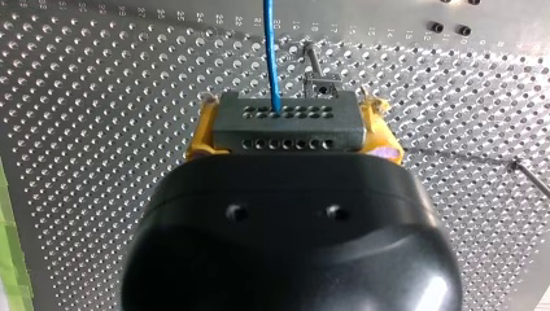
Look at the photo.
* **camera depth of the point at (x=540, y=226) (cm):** 54
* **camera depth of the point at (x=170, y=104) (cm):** 45
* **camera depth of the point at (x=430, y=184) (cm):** 51
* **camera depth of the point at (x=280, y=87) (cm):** 44
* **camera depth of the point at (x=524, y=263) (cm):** 58
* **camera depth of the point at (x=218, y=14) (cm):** 40
